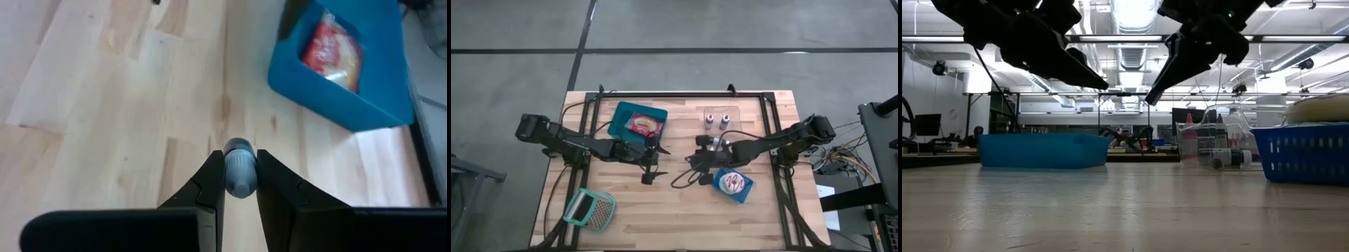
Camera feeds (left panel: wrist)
Report the depth value at the small blue-grey cylinder at 240,167.
around 92 millimeters

dist pixel 185,25 to the small blue-grey cylinder at 240,167?
around 245 millimeters

Pixel 83,65 or pixel 441,181, farther from camera?
pixel 441,181

